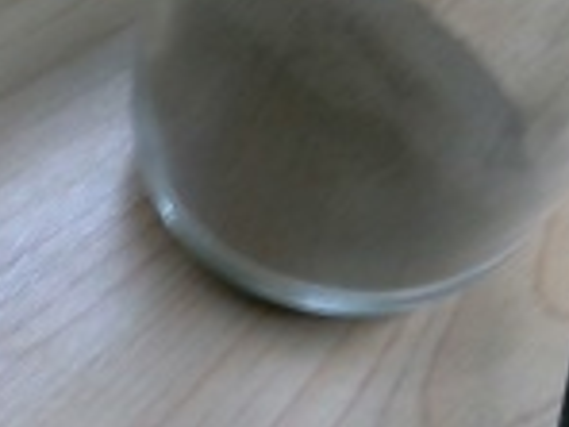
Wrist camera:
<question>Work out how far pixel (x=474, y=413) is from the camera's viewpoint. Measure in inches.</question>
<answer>5.3 in</answer>
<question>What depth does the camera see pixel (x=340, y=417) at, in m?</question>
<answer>0.127 m</answer>
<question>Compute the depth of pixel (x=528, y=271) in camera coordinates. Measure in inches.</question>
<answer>5.9 in</answer>
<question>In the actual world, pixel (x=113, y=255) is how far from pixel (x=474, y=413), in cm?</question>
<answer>6.0 cm</answer>
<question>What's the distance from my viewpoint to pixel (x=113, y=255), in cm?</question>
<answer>13.0 cm</answer>
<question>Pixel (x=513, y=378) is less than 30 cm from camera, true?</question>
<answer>Yes</answer>
